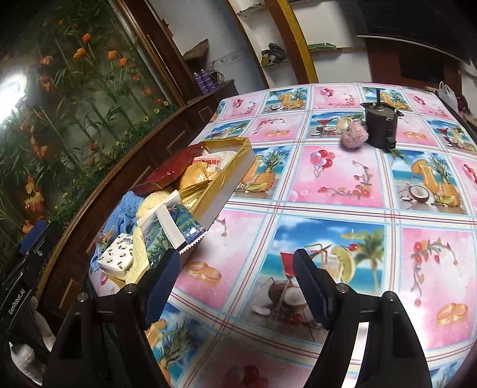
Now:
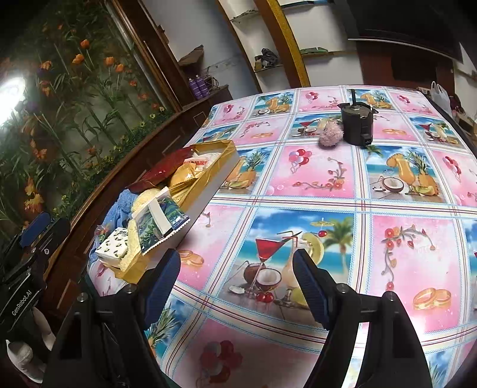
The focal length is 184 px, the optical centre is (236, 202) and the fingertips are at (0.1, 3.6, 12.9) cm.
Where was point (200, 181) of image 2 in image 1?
[214, 184]
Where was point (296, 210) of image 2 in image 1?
[324, 220]
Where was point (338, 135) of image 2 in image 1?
[363, 137]
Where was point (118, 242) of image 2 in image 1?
[122, 252]
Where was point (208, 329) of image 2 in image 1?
[229, 353]
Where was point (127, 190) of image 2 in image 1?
[131, 192]
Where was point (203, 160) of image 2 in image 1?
[215, 159]
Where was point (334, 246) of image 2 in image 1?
[366, 261]
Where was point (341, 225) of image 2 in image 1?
[371, 238]
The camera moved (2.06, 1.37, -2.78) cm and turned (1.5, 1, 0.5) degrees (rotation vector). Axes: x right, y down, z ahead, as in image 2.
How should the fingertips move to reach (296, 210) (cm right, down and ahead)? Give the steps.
Match in image 1: (324, 220)
Lens distortion: too large to triangulate
Estimated depth ~ 21.4 cm
Right of the camera ~ 7.3 cm
Down from the camera ~ 1.0 cm
Offset = (right, down, depth) - fingertips = (7.3, 1.0, 21.4) - (0.1, 3.6, 12.9) = (7.2, -2.6, 8.5) cm
Between the fingers? no
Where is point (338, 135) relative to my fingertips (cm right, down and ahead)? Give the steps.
Match in image 1: (363, 137)
Lens distortion: too large to triangulate
Estimated depth ~ 23.5 cm
Right of the camera ~ 15.4 cm
Down from the camera ~ -10.0 cm
Offset = (right, down, depth) - fingertips = (15.4, -10.0, 23.5) - (0.1, 3.6, 12.9) = (15.3, -13.6, 10.6) cm
Between the fingers? no
